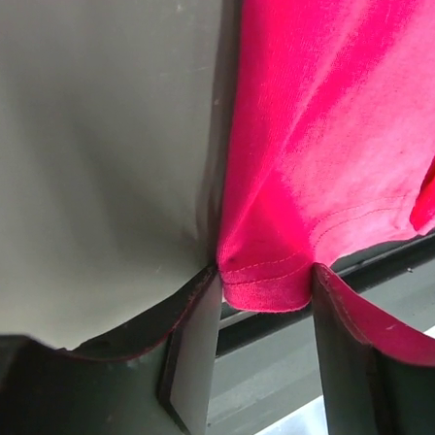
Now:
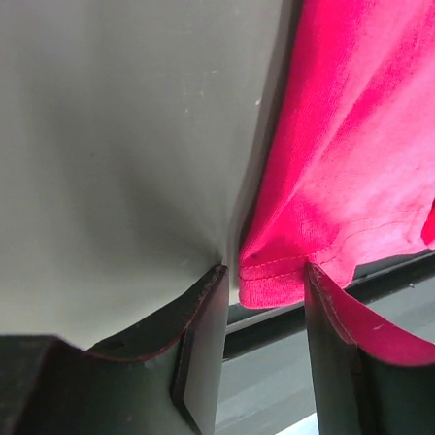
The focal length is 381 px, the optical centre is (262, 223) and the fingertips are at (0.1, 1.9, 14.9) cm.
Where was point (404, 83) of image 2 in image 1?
[375, 62]
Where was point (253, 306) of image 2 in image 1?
[242, 307]
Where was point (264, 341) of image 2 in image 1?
[259, 334]
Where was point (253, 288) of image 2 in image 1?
[238, 292]
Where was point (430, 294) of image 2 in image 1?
[430, 277]
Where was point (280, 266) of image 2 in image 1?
[261, 270]
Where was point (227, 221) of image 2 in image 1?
[195, 223]
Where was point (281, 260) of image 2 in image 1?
[262, 264]
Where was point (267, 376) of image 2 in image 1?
[264, 368]
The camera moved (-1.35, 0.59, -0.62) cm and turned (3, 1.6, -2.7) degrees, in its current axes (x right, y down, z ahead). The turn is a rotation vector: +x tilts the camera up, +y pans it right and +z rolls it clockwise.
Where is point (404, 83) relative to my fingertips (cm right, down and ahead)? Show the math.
Match in image 1: (375, 62)
Lens distortion: small
Corrected for the turn = (375, 62) rotated by (-3, -1.6, 2.7) degrees = (368, 91)
Parallax in x = 368 - 404 = -36 px
Pixels from centre = 368 - 262 = 106 px
Depth = (focal length × move right - pixels from centre × move ahead) / parallax = (381 × (-1.35) - 106 × (-0.62)) / (-36) = (-514.35 - (-65.72)) / (-36) = -448.63 / (-36) = 12.5 cm
Right of the camera = (x - centre x) × depth / focal length = (404 - 262) × 12.5 / 381 = 4.7 cm
Down from the camera = (y - centre y) × depth / focal length = (83 - 223) × 12.5 / 381 = -4.6 cm
Offset = (right, down, depth) - fingertips = (4.7, -4.6, 12.5) - (0.1, 1.9, 14.9) = (4.6, -6.5, -2.4) cm
Between the fingers? no
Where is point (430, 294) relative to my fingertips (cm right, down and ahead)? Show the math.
Match in image 1: (430, 277)
Lens distortion: small, but the shift is too small to rely on once the turn is undone
Depth ≈ 29.6 cm
Right of the camera ≈ 13.2 cm
Down from the camera ≈ 5.6 cm
Offset = (right, down, depth) - fingertips = (13.2, 5.6, 29.6) - (0.1, 1.9, 14.9) = (13.1, 3.7, 14.7) cm
Between the fingers? no
